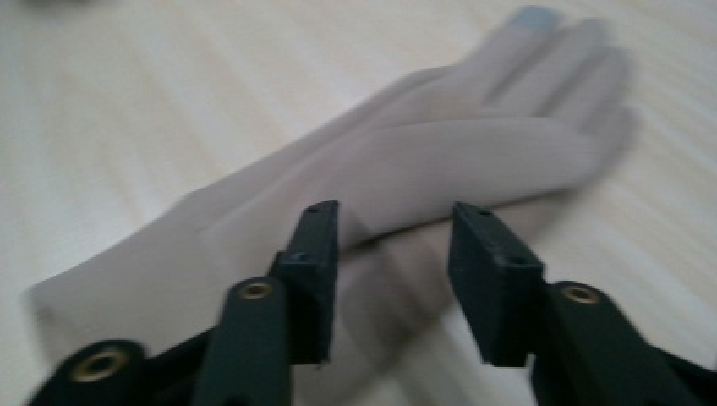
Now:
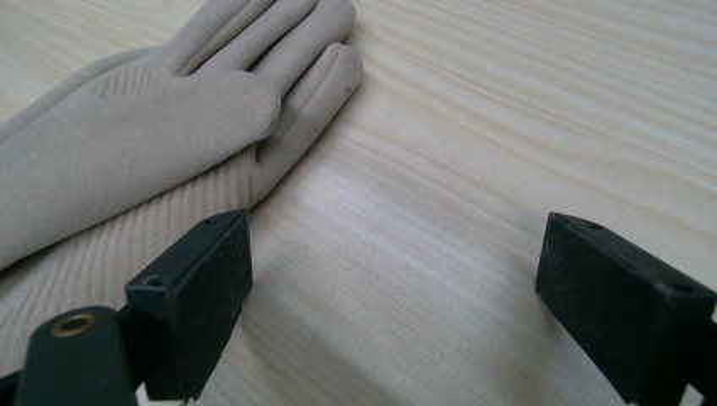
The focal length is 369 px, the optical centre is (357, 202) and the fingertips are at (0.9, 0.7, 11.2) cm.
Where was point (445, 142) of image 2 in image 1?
[702, 216]
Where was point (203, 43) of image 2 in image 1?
[501, 77]
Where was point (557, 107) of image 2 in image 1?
out of view
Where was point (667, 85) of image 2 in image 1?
out of view
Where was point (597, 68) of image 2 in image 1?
out of view
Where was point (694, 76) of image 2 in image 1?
out of view
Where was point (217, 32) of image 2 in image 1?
[511, 67]
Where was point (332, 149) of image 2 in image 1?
[597, 201]
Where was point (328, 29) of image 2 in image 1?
[608, 85]
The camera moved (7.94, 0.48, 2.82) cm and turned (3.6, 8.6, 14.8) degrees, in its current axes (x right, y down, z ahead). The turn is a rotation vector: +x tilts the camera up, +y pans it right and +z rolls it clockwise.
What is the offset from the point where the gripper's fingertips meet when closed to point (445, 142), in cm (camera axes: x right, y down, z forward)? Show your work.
Match in image 1: (702, 216)
Lens distortion: small
Corrected for the turn = (702, 216) rotated by (-3.6, -8.6, -14.8) degrees = (606, 164)
Parallax in x = 606 - 445 = 161 px
Pixels from centre = 606 - 357 = 249 px
Depth = (focal length · move right - pixels from centre · move ahead) / parallax = (369 · 7.94 - 249 · 2.82) / 161 = (2929.86 - 702.18) / 161 = 2227.68 / 161 = 13.8 cm
Right of the camera = (x - centre x) · depth / focal length = (445 - 357) · 13.8 / 369 = 3.3 cm
Down from the camera = (y - centre y) · depth / focal length = (142 - 202) · 13.8 / 369 = -2.2 cm
Offset = (right, down, depth) - fingertips = (3.3, -2.2, 13.8) - (0.9, 0.7, 11.2) = (2.4, -2.9, 2.6) cm
Is that point where the fingertips would close? no
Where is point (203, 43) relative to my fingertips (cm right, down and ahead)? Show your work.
Match in image 1: (501, 77)
Lens distortion: small
Corrected for the turn = (501, 77) rotated by (-3.6, -8.6, -14.8) degrees = (408, 83)
Parallax in x = 408 - 203 = 205 px
Pixels from centre = 408 - 357 = 51 px
Depth = (focal length · move right - pixels from centre · move ahead) / parallax = (369 · 7.94 - 51 · 2.82) / 205 = (2929.86 - 143.82) / 205 = 2786.04 / 205 = 13.6 cm
Right of the camera = (x - centre x) · depth / focal length = (203 - 357) · 13.6 / 369 = -5.7 cm
Down from the camera = (y - centre y) · depth / focal length = (43 - 202) · 13.6 / 369 = -5.9 cm
Offset = (right, down, depth) - fingertips = (-5.7, -5.9, 13.6) - (0.9, 0.7, 11.2) = (-6.6, -6.6, 2.4) cm
Is that point where the fingertips would close? no
